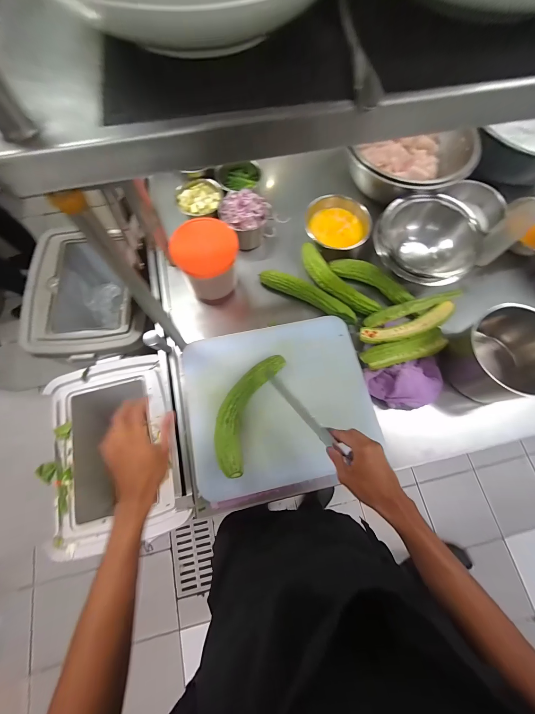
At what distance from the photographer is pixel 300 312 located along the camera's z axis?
2.317 ft

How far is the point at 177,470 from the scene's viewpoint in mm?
577

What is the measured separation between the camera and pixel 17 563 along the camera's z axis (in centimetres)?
121.4

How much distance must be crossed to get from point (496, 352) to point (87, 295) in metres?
1.38

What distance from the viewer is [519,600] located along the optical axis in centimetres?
119.3

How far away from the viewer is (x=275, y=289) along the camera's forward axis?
704 mm

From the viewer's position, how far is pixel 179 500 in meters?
0.56

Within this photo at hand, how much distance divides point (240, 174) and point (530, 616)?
207.7 centimetres

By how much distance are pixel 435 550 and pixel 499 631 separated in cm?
8.7

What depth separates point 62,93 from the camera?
21.5 centimetres

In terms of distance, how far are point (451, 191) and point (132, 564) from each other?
1.10 meters

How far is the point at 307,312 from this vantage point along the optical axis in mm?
698

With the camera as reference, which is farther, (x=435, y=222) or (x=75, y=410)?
(x=75, y=410)

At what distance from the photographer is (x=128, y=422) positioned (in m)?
0.41

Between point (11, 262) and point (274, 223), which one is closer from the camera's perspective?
point (274, 223)

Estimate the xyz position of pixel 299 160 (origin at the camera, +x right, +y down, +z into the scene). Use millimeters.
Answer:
(102, -625, 862)

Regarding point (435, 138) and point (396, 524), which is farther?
point (435, 138)

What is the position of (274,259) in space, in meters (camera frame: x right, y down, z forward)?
(0.022, -0.294, 0.820)

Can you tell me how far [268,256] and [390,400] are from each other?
1.722ft

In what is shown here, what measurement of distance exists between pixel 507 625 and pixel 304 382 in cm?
48.5

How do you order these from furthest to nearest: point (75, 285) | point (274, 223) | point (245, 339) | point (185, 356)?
point (75, 285), point (274, 223), point (245, 339), point (185, 356)

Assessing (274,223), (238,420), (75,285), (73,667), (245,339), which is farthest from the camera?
(75,285)

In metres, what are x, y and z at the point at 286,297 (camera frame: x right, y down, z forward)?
(0.051, -0.157, 0.715)
